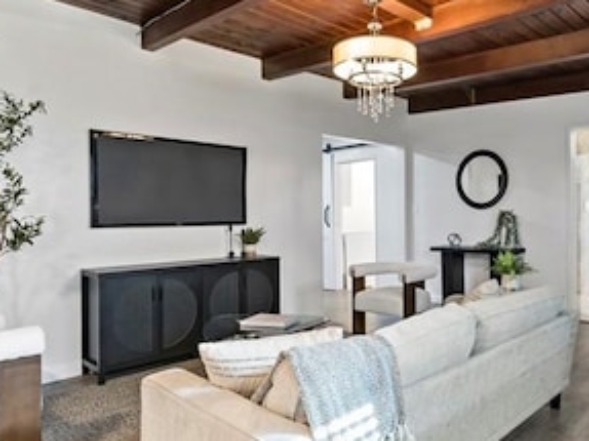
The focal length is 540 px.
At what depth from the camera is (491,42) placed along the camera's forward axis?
431 centimetres

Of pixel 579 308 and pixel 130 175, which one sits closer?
pixel 130 175

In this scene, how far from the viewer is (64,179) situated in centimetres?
412

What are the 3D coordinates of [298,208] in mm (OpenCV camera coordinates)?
(92, -137, 5530)

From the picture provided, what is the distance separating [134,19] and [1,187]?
150 cm

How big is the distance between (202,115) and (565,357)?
11.3 ft

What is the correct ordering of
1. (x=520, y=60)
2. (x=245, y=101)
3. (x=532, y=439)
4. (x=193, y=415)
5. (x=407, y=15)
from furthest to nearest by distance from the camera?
(x=245, y=101)
(x=520, y=60)
(x=407, y=15)
(x=532, y=439)
(x=193, y=415)

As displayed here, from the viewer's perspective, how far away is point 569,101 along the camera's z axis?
16.9 feet

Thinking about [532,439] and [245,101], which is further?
[245,101]

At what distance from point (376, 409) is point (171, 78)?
11.9 ft

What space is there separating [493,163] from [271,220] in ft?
8.59

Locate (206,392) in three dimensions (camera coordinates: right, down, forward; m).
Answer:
(-0.26, 0.54, 1.84)

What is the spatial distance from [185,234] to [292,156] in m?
1.37

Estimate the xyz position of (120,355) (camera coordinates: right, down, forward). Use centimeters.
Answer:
(-112, 90, 401)

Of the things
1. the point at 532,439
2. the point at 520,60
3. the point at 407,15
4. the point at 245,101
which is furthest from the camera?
the point at 245,101

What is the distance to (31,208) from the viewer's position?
4.00 m

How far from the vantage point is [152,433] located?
2.02m

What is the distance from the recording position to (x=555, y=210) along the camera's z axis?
17.5 ft

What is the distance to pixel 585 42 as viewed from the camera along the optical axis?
3.84 meters

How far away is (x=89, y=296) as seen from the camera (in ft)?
13.4

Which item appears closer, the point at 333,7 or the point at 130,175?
the point at 333,7

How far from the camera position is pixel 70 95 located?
163 inches

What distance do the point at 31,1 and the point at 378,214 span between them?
4.66m
